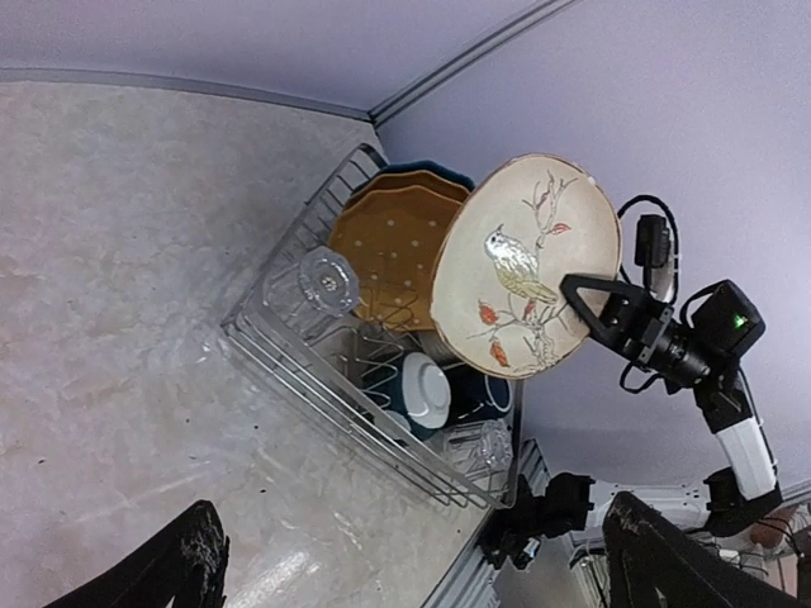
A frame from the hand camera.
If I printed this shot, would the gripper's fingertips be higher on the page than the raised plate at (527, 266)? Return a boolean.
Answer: False.
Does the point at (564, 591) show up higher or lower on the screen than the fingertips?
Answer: Lower.
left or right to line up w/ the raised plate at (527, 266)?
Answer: Right.
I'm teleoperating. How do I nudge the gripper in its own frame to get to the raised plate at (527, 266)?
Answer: Right by 107 mm, down by 51 mm, forward by 297 mm.
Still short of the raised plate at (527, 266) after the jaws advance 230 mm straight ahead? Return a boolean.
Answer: true
